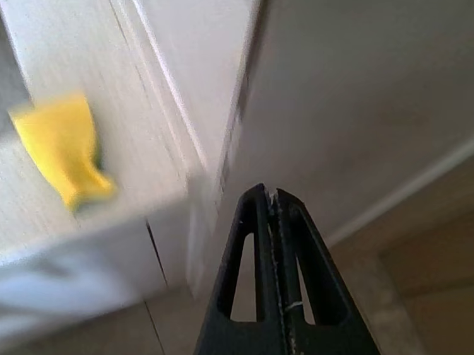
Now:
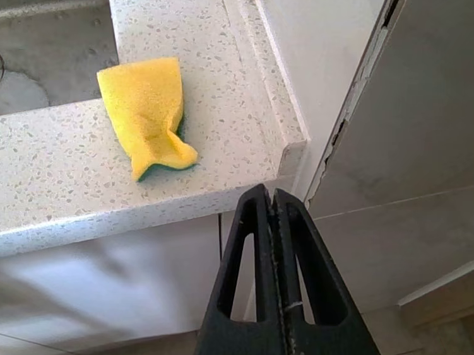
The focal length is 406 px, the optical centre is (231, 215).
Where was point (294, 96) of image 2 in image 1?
[191, 121]
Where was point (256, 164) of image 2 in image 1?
[169, 186]
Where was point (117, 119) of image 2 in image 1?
[40, 159]
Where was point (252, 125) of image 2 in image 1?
[159, 148]
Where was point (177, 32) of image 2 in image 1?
[80, 63]
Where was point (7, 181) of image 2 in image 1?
out of view
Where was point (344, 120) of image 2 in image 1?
[229, 151]
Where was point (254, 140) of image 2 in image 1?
[163, 163]
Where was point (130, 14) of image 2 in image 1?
[32, 47]
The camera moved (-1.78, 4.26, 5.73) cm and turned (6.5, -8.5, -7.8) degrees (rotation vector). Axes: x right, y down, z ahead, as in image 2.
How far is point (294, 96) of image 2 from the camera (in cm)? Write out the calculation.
Match in image 1: (191, 121)
Lens distortion: small
Without the rotation = (191, 121) rotated by (-6.5, 8.5, 7.8) degrees = (261, 168)
Disparity in y = 168 − 96 = 72 px
Pixels from centre = 168 − 215 = -47 px
Depth = (focal length × move down − pixels from centre × move ahead) / disparity = (406 × 4.26 − (-47) × 5.73) / 72 = (1729.56 − (-269.31)) / 72 = 1998.87 / 72 = 27.8 cm
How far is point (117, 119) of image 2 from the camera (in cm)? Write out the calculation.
Match in image 1: (40, 159)
Lens distortion: small
Without the rotation = (40, 159) rotated by (-6.5, 8.5, 7.8) degrees = (116, 187)
Disparity in y = 187 − 119 = 68 px
Pixels from centre = 187 − 215 = -28 px
Depth = (focal length × move down − pixels from centre × move ahead) / disparity = (406 × 4.26 − (-28) × 5.73) / 68 = (1729.56 − (-160.44)) / 68 = 1890 / 68 = 27.8 cm
